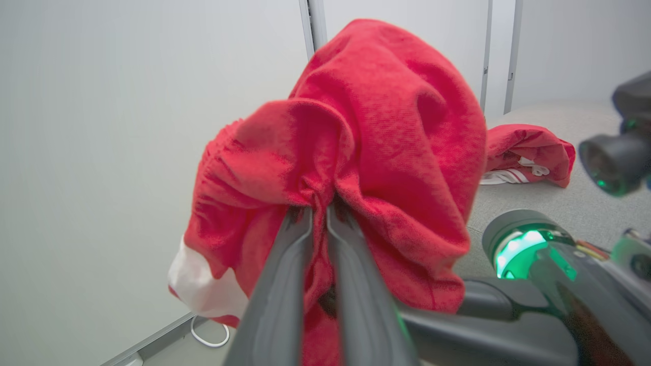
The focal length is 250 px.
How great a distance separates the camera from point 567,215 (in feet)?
1.235

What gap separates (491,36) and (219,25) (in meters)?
1.366

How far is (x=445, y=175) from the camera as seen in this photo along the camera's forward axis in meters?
0.091

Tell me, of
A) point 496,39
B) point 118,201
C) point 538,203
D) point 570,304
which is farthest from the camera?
point 496,39

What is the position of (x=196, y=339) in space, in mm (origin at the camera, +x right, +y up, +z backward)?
(-354, -449, -659)

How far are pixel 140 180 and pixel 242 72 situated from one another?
1.103 feet

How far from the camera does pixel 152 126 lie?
1.705 ft

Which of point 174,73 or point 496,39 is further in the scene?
point 496,39

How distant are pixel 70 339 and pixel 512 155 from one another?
1000mm

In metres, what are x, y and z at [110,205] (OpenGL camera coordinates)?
(-0.455, -0.066, -0.508)

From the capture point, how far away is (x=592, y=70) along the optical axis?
3.252ft

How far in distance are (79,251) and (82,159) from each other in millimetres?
196

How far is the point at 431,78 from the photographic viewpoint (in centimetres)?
9.7

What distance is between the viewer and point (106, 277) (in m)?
0.533

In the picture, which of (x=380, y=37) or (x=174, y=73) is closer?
(x=380, y=37)

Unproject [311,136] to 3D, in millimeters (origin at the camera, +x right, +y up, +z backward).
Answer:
(-5, 13, -87)

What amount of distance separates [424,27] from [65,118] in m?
1.111

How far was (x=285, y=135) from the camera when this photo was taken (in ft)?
0.279

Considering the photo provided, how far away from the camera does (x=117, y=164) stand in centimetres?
49.8

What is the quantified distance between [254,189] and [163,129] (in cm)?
56.4

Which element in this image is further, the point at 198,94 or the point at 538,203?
the point at 198,94

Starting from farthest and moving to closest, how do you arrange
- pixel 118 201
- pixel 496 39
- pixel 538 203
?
pixel 496 39
pixel 118 201
pixel 538 203

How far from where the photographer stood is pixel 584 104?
0.860 meters
